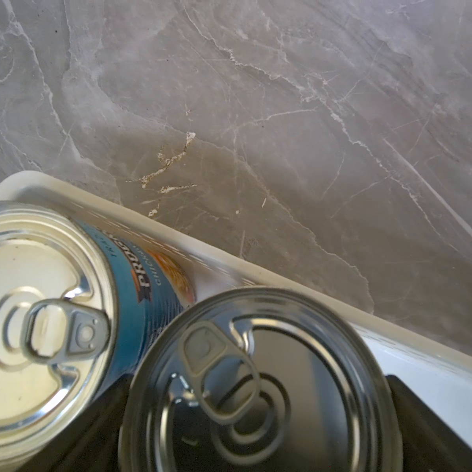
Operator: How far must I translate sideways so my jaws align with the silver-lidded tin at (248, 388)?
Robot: The left-right offset of the silver-lidded tin at (248, 388) with respect to the end effector is 0.2 cm left.
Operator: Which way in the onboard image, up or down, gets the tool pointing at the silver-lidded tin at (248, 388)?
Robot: To point straight at the silver-lidded tin at (248, 388), the robot's hand shifts in its camera picture up.
